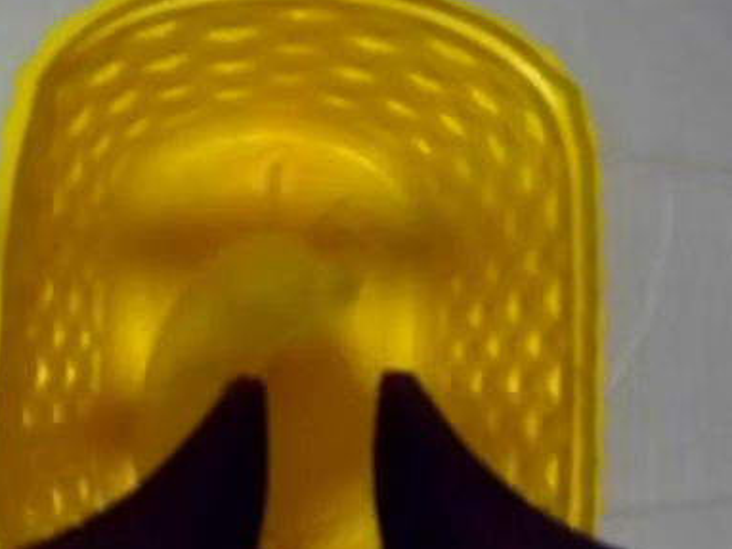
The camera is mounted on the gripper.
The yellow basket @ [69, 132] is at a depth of 8 in.
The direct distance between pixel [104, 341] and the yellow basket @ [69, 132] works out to 4 in.
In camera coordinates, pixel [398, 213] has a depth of 12 in.
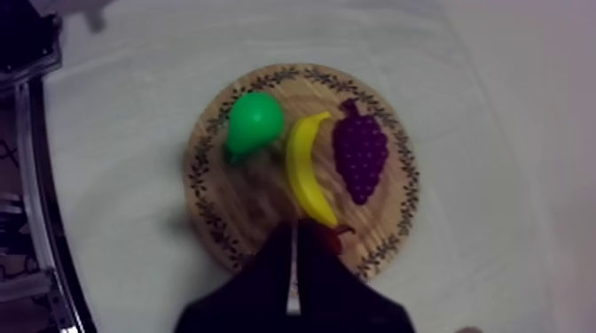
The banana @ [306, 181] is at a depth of 16 in.
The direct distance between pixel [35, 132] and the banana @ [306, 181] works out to 15 in.
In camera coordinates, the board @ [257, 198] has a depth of 16 in.
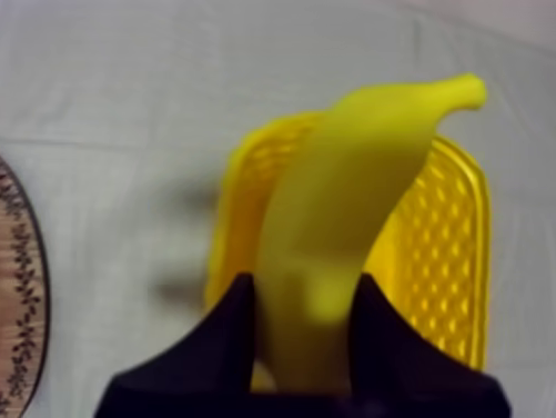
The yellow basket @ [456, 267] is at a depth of 11 in.
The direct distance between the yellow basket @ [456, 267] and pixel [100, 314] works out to 11 in.
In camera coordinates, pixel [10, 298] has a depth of 12 in.
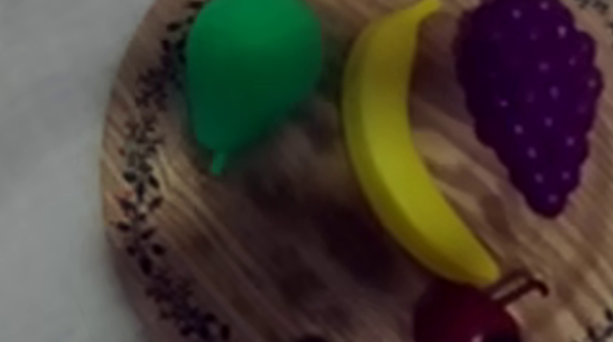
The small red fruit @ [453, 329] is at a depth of 13 in.
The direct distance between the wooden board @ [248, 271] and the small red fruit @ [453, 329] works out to 4 in.
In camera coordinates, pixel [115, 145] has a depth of 14 in.
